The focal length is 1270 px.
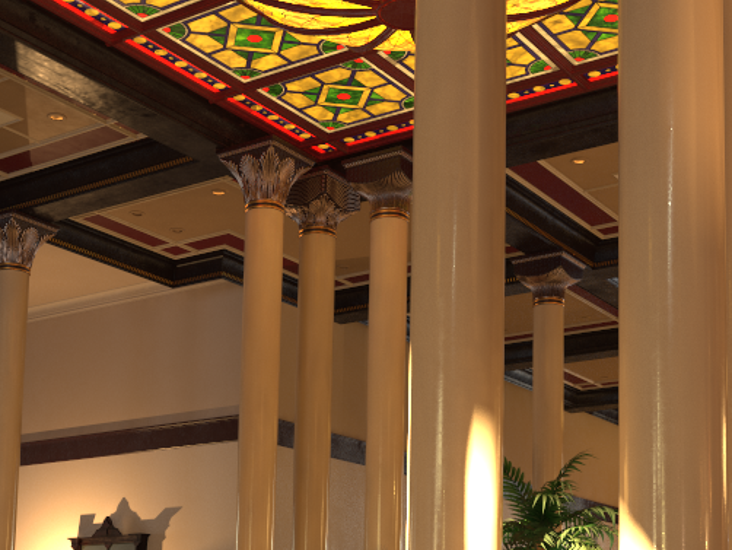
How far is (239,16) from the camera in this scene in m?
10.3

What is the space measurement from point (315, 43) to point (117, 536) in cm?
833

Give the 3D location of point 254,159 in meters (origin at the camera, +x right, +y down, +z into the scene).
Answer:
(-1.02, -1.01, 11.83)

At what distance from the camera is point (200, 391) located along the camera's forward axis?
16.5 metres

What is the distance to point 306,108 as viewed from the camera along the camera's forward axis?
468 inches

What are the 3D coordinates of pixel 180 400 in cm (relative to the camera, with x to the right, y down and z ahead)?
(-242, 164, 1667)

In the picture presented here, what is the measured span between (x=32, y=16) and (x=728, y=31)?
6419 millimetres

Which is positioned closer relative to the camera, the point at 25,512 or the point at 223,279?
the point at 223,279

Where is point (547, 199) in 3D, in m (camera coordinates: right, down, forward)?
(1.94, -0.78, 13.99)

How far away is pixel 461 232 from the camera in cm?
470

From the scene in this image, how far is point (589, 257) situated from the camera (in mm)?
15264

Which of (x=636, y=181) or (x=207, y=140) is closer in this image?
(x=636, y=181)

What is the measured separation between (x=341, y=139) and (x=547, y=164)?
2134mm

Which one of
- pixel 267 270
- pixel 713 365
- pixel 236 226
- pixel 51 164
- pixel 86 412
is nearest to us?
pixel 713 365

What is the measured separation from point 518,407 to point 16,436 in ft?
35.8

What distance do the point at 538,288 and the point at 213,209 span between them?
3.81 m

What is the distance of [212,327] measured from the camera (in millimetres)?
16665

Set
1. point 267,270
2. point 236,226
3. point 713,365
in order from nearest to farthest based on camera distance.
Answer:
point 713,365, point 267,270, point 236,226

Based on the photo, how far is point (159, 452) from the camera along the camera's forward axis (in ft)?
54.6

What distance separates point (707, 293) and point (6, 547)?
10232mm

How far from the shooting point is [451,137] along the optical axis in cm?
481

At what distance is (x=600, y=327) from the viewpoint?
1907 cm

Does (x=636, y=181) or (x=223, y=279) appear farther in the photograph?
(x=223, y=279)
